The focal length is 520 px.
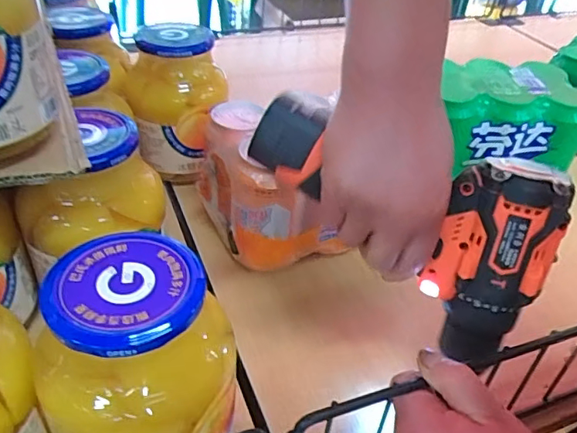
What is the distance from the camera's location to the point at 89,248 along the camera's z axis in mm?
273

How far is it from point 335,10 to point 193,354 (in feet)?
7.077

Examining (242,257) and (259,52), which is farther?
(259,52)

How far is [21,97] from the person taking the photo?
295 millimetres

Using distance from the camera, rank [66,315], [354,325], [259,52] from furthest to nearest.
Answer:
1. [259,52]
2. [354,325]
3. [66,315]

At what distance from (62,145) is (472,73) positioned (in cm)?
44.8

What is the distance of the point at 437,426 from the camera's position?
0.866 ft

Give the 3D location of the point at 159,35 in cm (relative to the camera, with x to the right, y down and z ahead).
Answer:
(-12.9, -18.0, 52.0)

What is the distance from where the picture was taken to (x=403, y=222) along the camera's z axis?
1.001 ft

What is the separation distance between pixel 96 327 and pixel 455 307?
8.74 inches

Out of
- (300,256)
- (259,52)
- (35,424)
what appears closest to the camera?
(35,424)

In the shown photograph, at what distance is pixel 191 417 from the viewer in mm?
272

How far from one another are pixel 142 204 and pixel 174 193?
0.540ft

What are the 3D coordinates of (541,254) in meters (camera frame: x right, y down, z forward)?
(0.152, 0.023, 0.314)

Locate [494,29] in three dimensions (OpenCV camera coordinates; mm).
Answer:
(439, -397, 1120)

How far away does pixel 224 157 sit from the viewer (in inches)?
17.93

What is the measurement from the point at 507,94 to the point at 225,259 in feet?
1.159

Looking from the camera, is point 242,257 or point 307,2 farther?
point 307,2

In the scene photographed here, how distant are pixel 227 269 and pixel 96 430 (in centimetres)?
23.8

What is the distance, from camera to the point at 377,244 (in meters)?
0.318

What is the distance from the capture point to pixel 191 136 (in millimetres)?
535

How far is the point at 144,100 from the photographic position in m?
0.522
